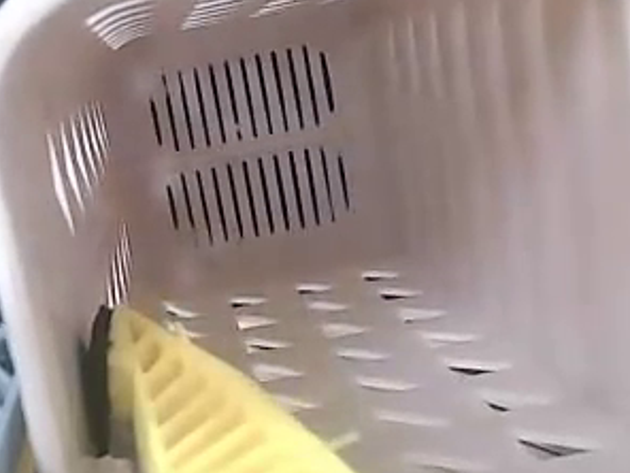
I want to know how far the surface at (294, 224) is from the camera. In inches, please. 9.2 in
what depth is the surface at (199, 152) at
In inches, please. 9.0 in
Camera distance of the surface at (322, 33)? In inches, please. 8.9 in
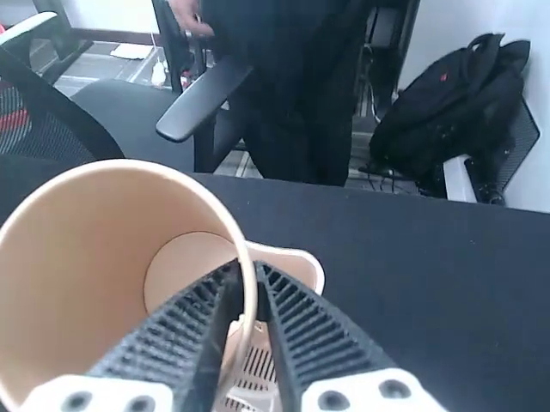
I want to know how far the surface at (70, 13) is from the camera. In inches, please. 69.5 in
what depth is the surface at (113, 48) at
In inches, please. 70.4 in
Camera distance of the surface at (488, 334)? In inches, please. 12.8 in
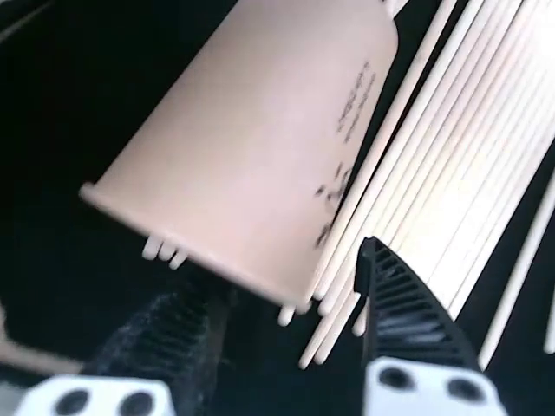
I want to know how far the surface at (420, 255) is from the camera. In inches, please. 7.5 in
what depth is the surface at (19, 185) at
In inches, please. 5.8 in
Camera distance of the surface at (101, 25)? In inches, please. 5.7 in
